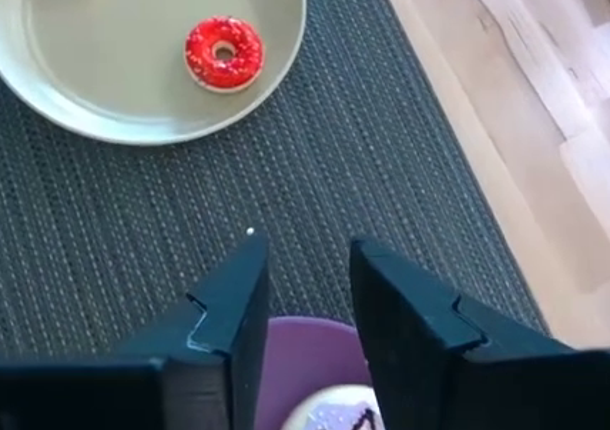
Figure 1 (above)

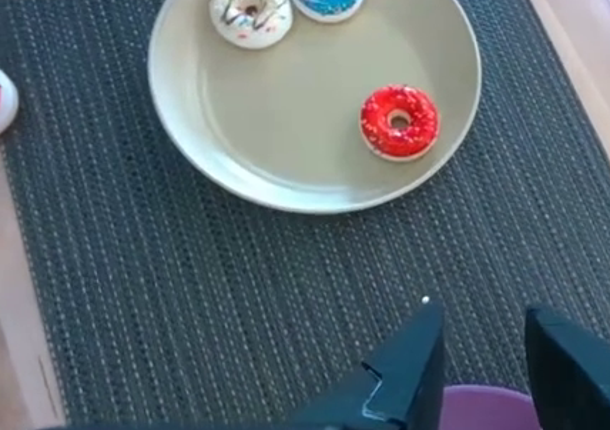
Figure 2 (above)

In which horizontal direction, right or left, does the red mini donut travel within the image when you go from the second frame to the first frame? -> Left
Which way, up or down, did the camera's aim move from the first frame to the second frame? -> Up
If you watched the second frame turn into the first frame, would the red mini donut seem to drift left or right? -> Left
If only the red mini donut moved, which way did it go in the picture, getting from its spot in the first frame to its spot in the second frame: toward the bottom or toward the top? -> Toward the bottom
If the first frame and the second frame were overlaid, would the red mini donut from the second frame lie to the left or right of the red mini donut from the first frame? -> Right
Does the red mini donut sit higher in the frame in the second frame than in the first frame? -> No
